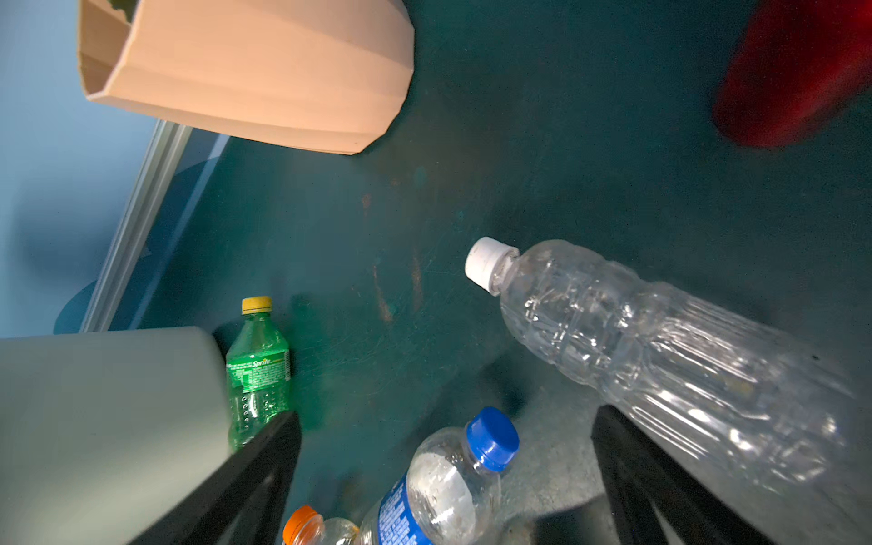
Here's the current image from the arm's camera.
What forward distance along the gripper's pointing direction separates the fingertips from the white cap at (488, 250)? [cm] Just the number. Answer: 11.0
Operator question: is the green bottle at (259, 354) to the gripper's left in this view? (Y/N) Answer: Y
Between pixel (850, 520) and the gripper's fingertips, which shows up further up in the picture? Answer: the gripper's fingertips
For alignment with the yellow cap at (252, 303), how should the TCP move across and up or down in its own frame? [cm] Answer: 20.5 left; 11.8 down
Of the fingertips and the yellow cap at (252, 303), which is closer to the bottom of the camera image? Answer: the fingertips
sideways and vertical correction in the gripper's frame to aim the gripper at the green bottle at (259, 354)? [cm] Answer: 18.9 left; 15.4 down
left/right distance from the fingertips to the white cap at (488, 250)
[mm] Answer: 35 right
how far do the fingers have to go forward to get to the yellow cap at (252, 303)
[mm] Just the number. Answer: 223
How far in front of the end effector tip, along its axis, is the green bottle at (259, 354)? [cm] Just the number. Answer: 18.6
